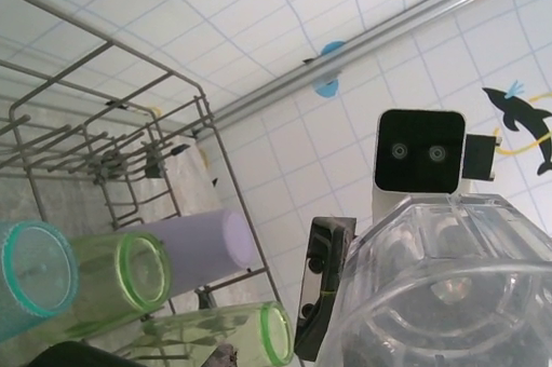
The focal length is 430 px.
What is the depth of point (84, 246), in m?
0.304
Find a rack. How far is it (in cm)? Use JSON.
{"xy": [116, 174], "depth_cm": 53.1}
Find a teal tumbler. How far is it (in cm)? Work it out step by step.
Position in the image: (10, 273)
Endpoints: (9, 223), (9, 337)
Apparent size = 337 - 223 = 114 px
True size ≈ 6.0 cm
Depth = focal length × true size / apparent size = 430 × 6.0 / 114 = 22.6 cm
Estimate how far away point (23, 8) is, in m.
0.387
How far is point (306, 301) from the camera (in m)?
0.218
